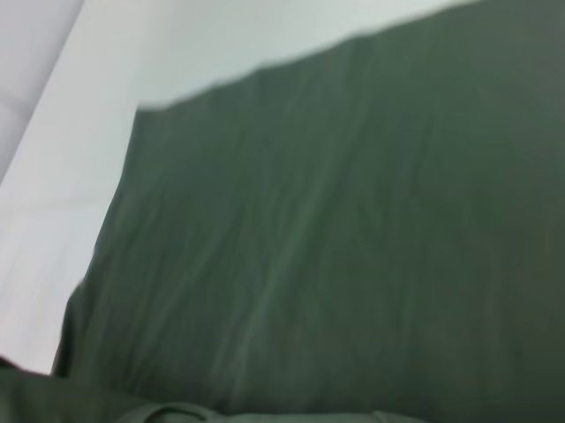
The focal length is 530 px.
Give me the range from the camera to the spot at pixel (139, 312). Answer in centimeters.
53.3
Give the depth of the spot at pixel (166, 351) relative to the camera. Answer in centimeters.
48.3
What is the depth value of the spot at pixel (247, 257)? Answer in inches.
18.9
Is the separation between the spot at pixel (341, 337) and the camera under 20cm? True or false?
false
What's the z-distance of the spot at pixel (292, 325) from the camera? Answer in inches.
16.0
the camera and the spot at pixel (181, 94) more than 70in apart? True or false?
false
